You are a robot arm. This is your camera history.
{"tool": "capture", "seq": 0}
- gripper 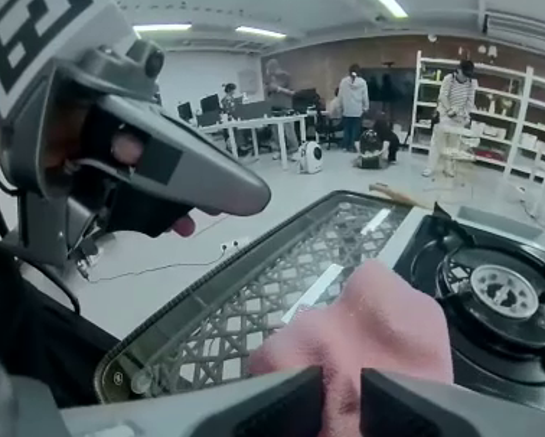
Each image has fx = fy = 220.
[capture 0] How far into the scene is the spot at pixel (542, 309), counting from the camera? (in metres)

0.077

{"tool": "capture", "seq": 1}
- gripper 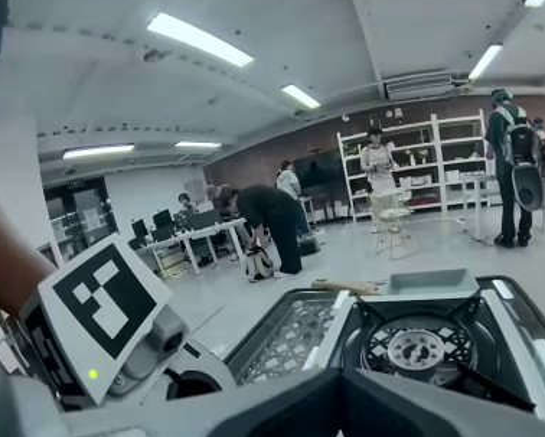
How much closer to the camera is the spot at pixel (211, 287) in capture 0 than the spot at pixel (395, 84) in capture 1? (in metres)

3.122

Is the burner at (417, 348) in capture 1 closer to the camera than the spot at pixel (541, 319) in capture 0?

no

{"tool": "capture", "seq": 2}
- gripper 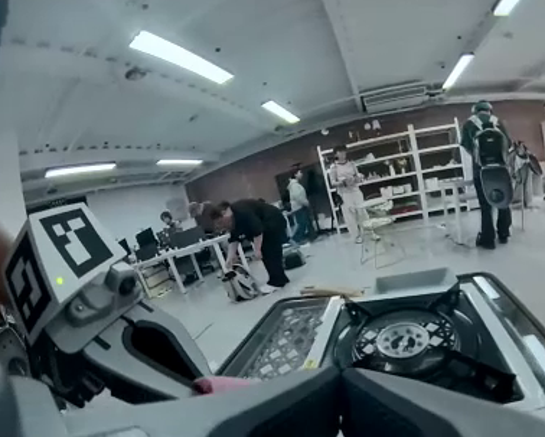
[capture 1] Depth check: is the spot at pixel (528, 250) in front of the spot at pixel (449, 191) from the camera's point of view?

yes

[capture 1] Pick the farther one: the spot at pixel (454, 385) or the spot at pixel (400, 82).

spot at pixel (400, 82)

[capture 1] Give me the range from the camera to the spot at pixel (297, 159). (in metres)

5.174

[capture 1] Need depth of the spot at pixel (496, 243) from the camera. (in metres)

1.533

